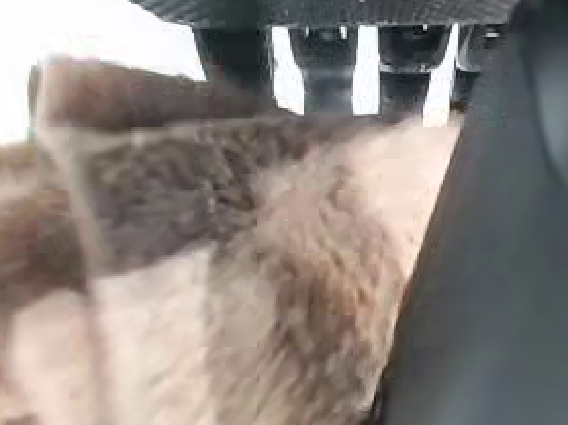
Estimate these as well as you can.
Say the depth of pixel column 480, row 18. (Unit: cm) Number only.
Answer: 7.4
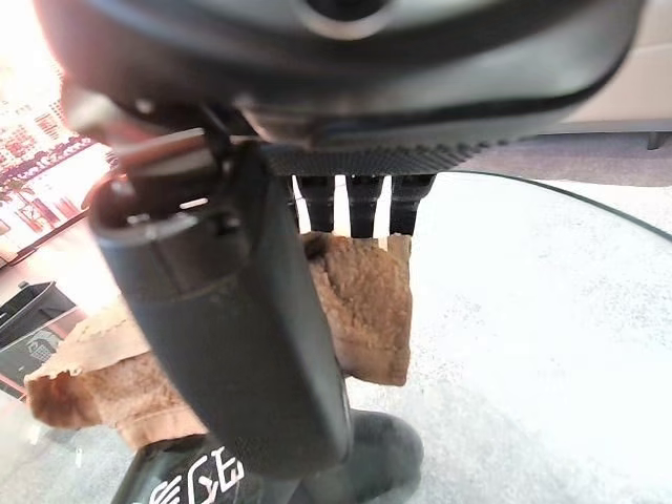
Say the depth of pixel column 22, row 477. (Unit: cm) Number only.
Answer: 70.8
